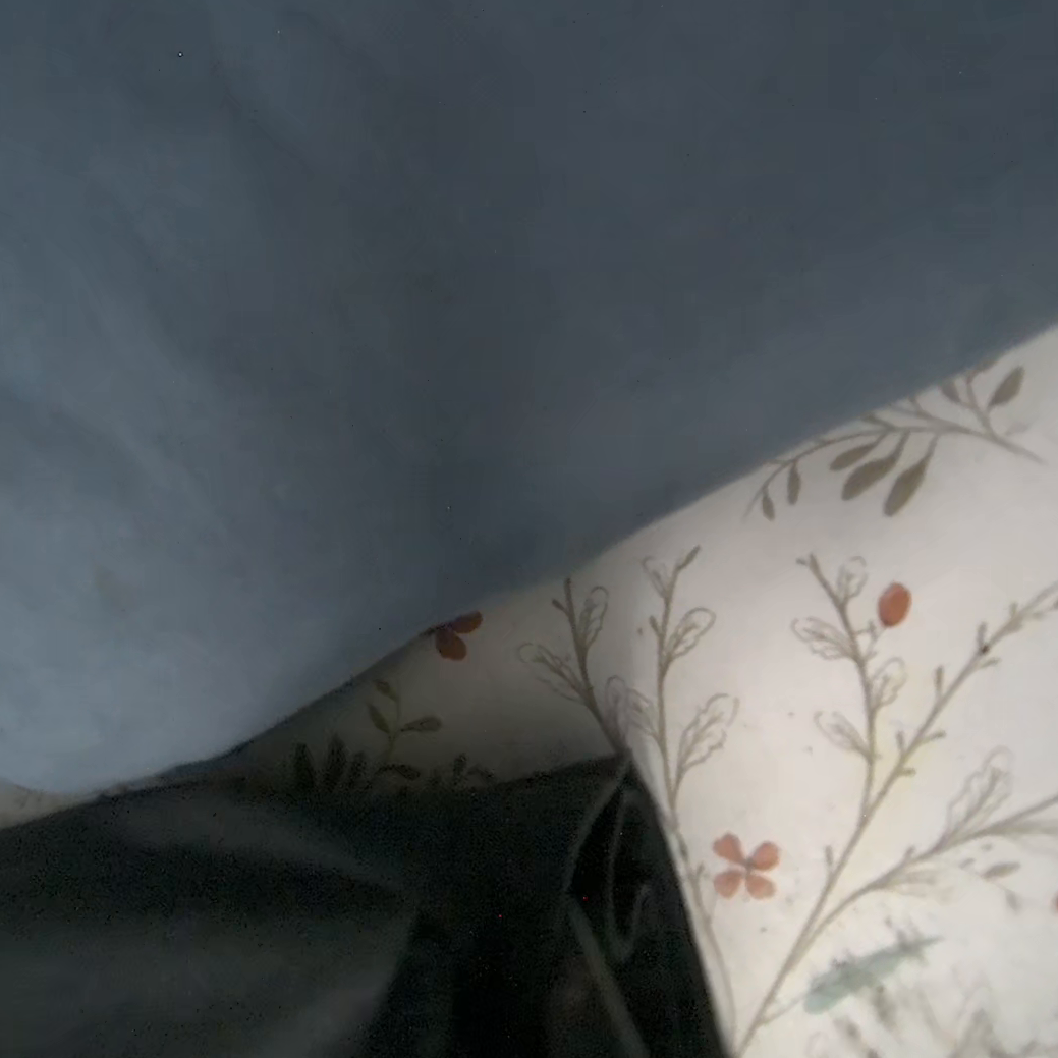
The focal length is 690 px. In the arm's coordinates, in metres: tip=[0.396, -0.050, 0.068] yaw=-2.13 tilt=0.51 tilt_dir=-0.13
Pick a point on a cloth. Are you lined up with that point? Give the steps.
Cloth: at (212, 299)
Going straight down, the gripper lands at: (551, 785)
Offset right in the image ≈ -0.038 m
Offset up in the image ≈ 0.083 m
Image right, in the arm's axes = (cos(yaw), sin(yaw)) = (cos(-2.13), sin(-2.13)) = (-0.531, -0.848)
Image up, in the arm's axes = (-sin(yaw), cos(yaw)) = (0.848, -0.531)
Move = offset right * image right + offset up * image up = -0.038 * (-0.531, -0.848) + 0.083 * (0.848, -0.531) = (0.091, -0.012) m
Target = tip + move = (0.396, -0.050) + (0.091, -0.012) = (0.487, -0.062) m
Distance to move = sqrt(0.091^2 + (-0.012)^2) = 0.092 m
Lined up (within 0.02 m)? 0.092 >= 0.02, so no
